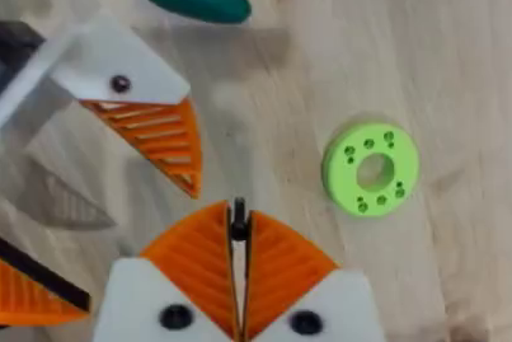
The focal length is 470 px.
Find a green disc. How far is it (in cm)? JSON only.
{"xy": [371, 145], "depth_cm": 42.0}
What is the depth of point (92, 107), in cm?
22.0
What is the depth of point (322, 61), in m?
0.41
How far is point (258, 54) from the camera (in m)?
0.40
